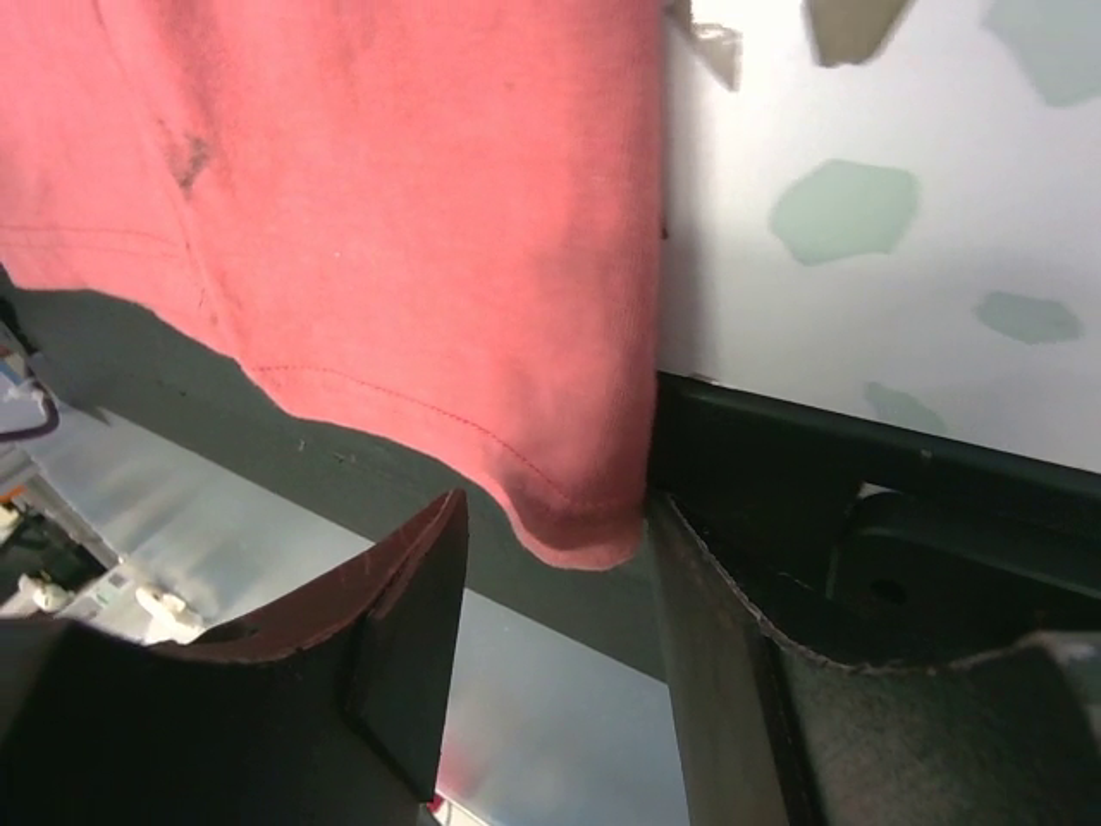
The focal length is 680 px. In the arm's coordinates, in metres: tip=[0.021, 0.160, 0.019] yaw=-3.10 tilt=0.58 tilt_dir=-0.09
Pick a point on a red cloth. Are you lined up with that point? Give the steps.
Red cloth: at (387, 202)
Going straight down, the gripper lands at: (557, 505)
Error right in the image ≈ -0.041 m
Error up in the image ≈ 0.059 m
Image right, in the arm's axes = (cos(yaw), sin(yaw)) = (cos(-3.10), sin(-3.10)) = (-0.999, -0.042)
Image up, in the arm's axes = (-sin(yaw), cos(yaw)) = (0.042, -0.999)
Move = error right × image right + error up × image up = -0.041 × (-0.999, -0.042) + 0.059 × (0.042, -0.999) = (0.043, -0.057) m
Target = tip + move = (0.021, 0.160) + (0.043, -0.057) = (0.064, 0.103) m
Distance to move = √(0.043² + (-0.057)²) = 0.071 m
Lined up (within 0.02 m)? 0.071 ≥ 0.02, so no
